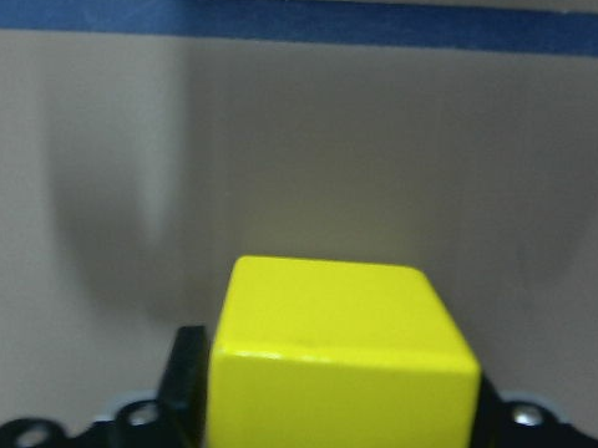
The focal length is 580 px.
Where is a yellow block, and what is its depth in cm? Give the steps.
Location: (345, 368)
Edges: (211, 362), (476, 362)
Size in pixels = 476 - 211 = 265 px
Real size ≈ 5.1 cm
Distance from the camera = focal length · real size / size in pixels = 580 · 5.1 / 265 = 11.2 cm
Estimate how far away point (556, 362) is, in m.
0.162
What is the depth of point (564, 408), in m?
0.166
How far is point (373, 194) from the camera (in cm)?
15.3
